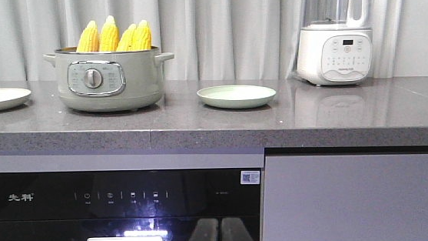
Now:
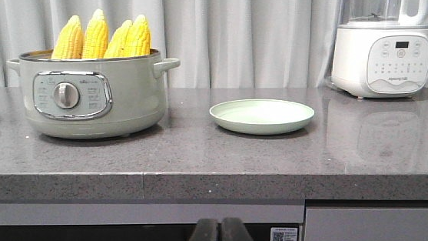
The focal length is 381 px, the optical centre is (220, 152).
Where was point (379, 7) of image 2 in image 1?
[333, 13]
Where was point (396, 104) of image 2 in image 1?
[344, 89]
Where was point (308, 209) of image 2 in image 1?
[267, 156]
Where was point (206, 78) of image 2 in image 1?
[195, 72]
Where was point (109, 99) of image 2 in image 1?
[123, 81]
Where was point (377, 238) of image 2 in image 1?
[315, 176]
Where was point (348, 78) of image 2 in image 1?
[308, 69]
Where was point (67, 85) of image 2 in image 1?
[93, 71]
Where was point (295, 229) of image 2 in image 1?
[258, 172]
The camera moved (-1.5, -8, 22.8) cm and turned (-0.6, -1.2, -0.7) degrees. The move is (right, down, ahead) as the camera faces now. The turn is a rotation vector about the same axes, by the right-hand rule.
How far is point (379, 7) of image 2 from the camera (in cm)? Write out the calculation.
Match in image 1: (333, 13)
Lens distortion: small
Without the rotation = (333, 13) rotated by (0.6, 1.2, 0.7) degrees = (344, 9)
Parallax in x = 344 - 379 = -35 px
Pixels from centre = 344 - 220 = 124 px
Depth = (focal length * move right - pixels from centre * move ahead) / parallax = (381 * (-1.5) - 124 * 22.8) / (-35) = (-571.5 - 2827.2) / (-35) = -3398.7 / (-35) = 97.1 cm
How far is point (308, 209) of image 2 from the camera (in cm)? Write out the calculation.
Match in image 1: (267, 156)
Lens distortion: small
Without the rotation = (267, 156) rotated by (0.6, 1.2, 0.7) degrees = (275, 153)
Parallax in y = 153 - 209 = -56 px
Pixels from centre = 153 - 152 = 1 px
Depth = (focal length * move down - pixels from centre * move ahead) / parallax = (381 * (-8) - 1 * 22.8) / (-56) = (-3048 - 22.8) / (-56) = -3070.8 / (-56) = 54.8 cm
